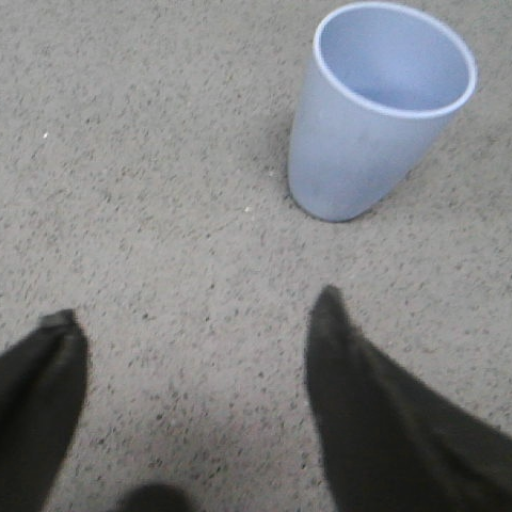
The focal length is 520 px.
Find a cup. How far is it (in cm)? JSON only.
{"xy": [390, 75], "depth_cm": 29.6}
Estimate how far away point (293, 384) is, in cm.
26.9
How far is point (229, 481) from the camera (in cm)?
24.2
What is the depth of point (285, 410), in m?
0.262
